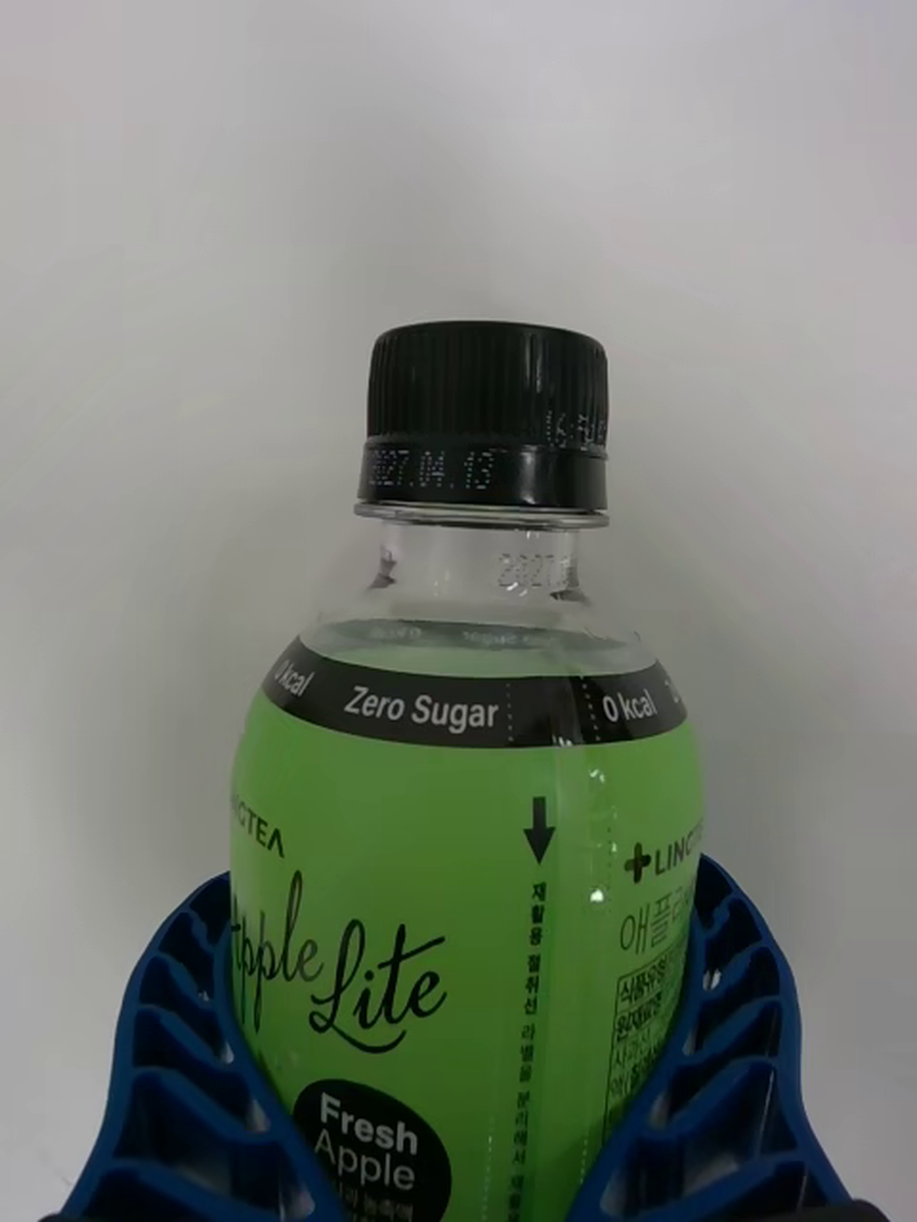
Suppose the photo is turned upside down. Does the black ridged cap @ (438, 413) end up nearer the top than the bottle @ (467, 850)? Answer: no
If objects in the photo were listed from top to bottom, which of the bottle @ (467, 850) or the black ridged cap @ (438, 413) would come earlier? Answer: the black ridged cap
